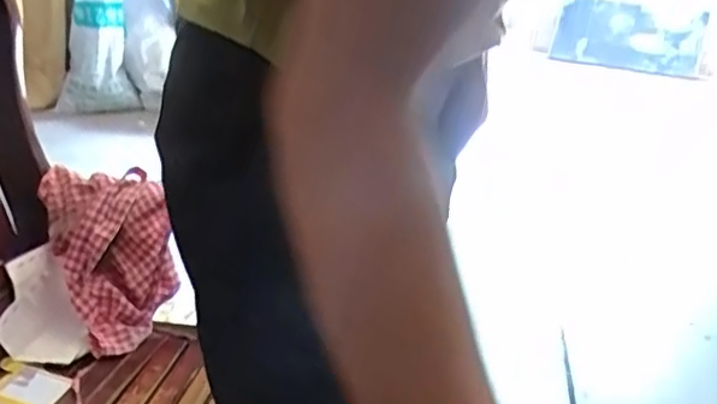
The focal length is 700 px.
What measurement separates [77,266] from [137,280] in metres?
0.102

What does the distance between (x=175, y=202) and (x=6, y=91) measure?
77.3 centimetres

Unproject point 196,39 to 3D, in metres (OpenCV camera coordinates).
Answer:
(-0.126, -0.127, 0.548)

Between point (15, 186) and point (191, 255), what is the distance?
2.584ft

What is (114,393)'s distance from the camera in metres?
1.069

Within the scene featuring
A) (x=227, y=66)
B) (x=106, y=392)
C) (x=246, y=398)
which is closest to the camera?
(x=227, y=66)

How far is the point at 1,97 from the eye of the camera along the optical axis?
1212 millimetres

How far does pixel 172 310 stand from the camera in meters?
1.617

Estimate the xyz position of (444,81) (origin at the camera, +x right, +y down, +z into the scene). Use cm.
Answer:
(7.0, -9.9, 57.5)

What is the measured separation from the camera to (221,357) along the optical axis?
57.7cm

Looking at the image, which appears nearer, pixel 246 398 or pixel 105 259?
pixel 246 398

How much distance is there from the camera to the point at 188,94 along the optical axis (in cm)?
56.4

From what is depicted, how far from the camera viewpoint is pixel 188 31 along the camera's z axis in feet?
1.854

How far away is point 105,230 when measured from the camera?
1.213 meters

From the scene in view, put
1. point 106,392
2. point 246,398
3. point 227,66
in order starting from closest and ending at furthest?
point 227,66 < point 246,398 < point 106,392

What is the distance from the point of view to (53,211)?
1212mm

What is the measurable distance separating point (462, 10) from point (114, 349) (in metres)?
0.906

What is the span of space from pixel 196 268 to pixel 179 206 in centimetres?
5.7

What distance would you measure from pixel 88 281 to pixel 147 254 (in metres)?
0.106

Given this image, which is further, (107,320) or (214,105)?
(107,320)

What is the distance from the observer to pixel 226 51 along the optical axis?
509mm

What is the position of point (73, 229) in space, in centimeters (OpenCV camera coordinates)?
(-48.9, 4.6, 121.0)

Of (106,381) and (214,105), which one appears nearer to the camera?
(214,105)
